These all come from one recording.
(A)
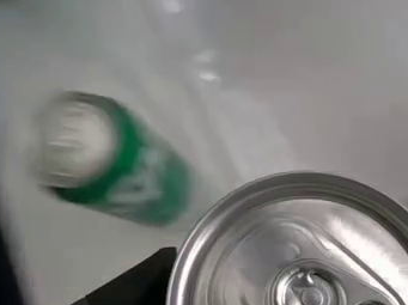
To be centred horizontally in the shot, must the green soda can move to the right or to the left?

right

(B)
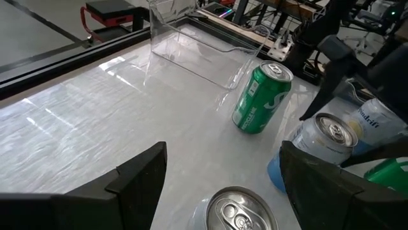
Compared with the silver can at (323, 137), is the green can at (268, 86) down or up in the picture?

up

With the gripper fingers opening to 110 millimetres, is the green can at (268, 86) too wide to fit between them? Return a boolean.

False

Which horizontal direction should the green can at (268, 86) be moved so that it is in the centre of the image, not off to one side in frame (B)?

left

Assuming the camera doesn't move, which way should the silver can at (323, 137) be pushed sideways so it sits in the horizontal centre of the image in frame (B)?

left

